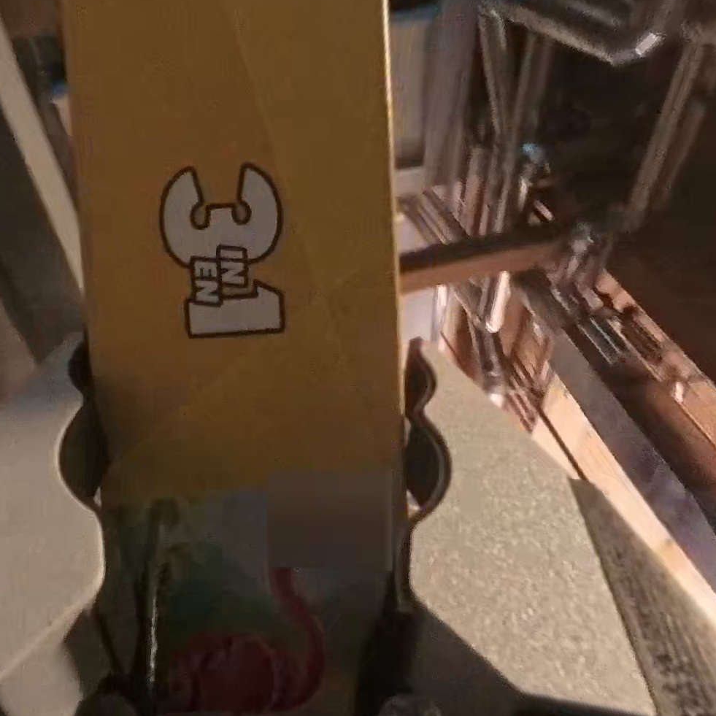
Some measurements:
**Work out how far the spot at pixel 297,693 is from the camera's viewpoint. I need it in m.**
0.11m

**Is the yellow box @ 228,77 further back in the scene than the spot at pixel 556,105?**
no

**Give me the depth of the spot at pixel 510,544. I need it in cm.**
8cm

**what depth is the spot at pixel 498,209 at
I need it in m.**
3.70m

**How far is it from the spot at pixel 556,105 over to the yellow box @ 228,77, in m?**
4.02m

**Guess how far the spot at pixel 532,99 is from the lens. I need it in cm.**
357cm

